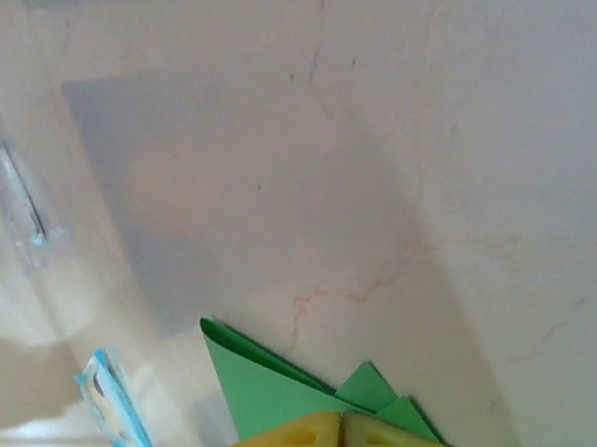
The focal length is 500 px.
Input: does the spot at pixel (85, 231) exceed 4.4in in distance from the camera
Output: yes
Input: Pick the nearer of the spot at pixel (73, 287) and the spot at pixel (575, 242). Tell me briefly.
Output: The spot at pixel (575, 242) sits closer.
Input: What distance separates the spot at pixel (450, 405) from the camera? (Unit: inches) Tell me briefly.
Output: 2.7in.
